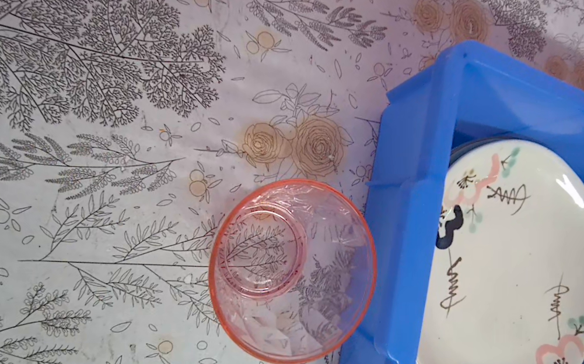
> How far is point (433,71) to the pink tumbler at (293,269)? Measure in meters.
0.154 m.
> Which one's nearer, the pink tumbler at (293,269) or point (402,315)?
Point (402,315).
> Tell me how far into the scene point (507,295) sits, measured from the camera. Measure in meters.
0.294 m.
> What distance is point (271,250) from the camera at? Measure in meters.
0.277 m.
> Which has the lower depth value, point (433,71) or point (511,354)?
Point (433,71).
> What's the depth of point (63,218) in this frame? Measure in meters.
0.245 m.
